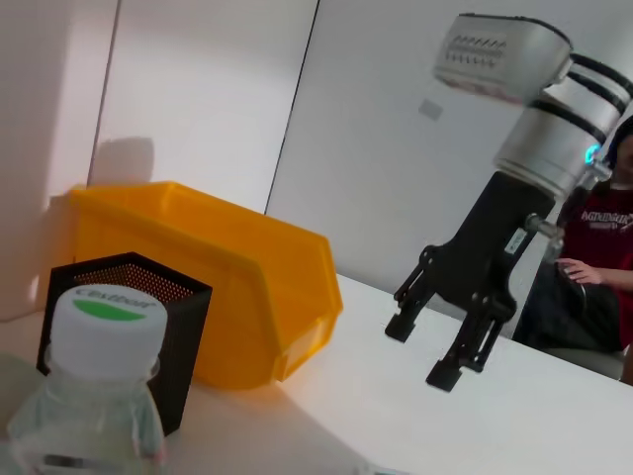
(1) which of the spot at x=545, y=422 and the spot at x=625, y=207 does the camera see from farther away
Solution: The spot at x=625, y=207.
(2) Looking at this photo, what's the depth of the spot at x=204, y=33?
Solution: Approximately 631 millimeters.
(3) Give me the range from the camera to the spot at x=264, y=430.
Solution: Approximately 452 millimeters.
(4) In this image, which is closer: the spot at x=180, y=253 or the spot at x=43, y=415?
Solution: The spot at x=43, y=415.
(5) Let me know the depth of the spot at x=400, y=239.
Solution: Approximately 863 millimeters.
